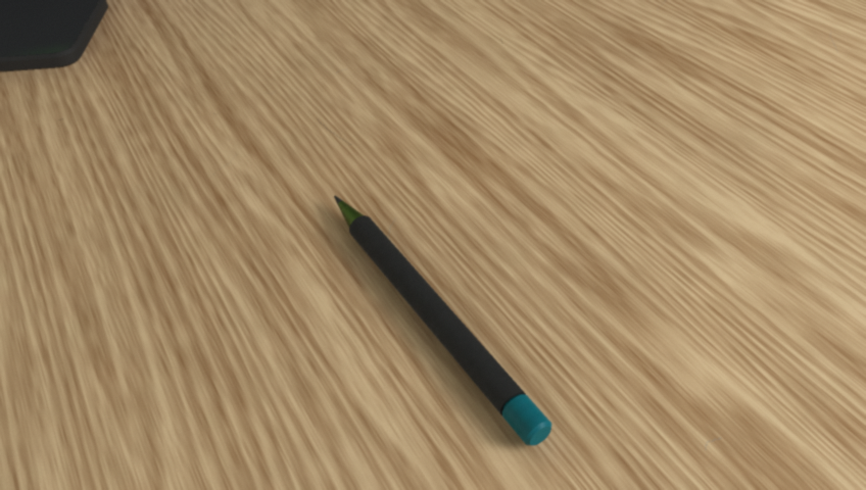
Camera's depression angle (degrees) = 44
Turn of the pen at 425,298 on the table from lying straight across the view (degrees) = 58
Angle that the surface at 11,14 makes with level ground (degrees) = 0
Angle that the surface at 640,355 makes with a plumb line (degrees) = 90
